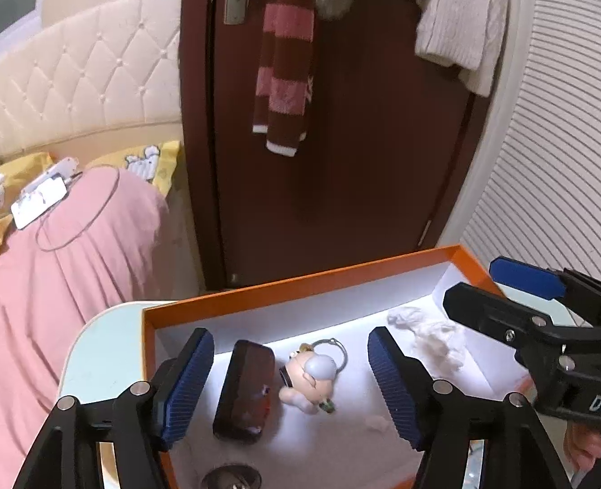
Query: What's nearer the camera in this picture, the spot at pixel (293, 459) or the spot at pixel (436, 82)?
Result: The spot at pixel (293, 459)
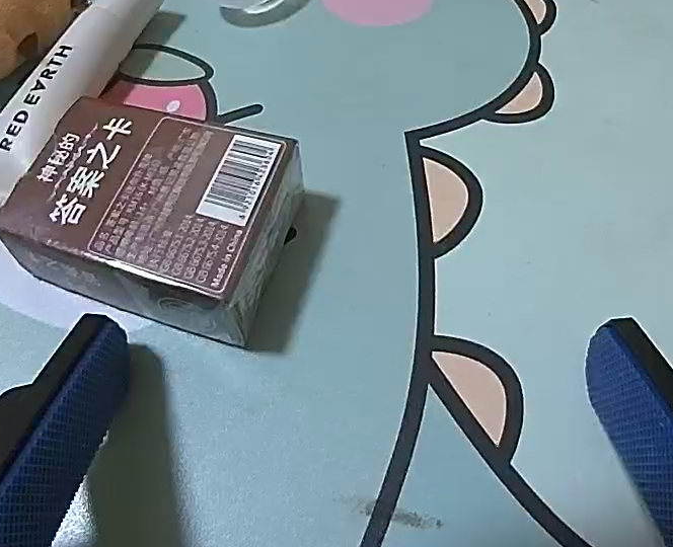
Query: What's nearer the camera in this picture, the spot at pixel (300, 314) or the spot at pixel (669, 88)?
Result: The spot at pixel (300, 314)
